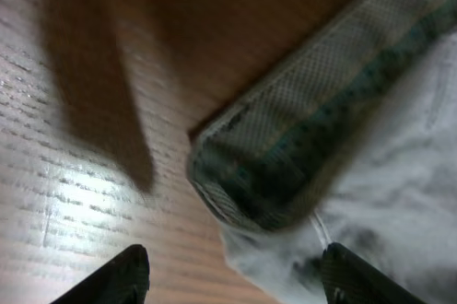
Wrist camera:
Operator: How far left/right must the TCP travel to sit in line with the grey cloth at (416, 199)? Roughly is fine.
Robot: 4 inches right
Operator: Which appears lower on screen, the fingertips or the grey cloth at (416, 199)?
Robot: the fingertips
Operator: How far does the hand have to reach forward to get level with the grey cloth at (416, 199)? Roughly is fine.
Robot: 2 inches
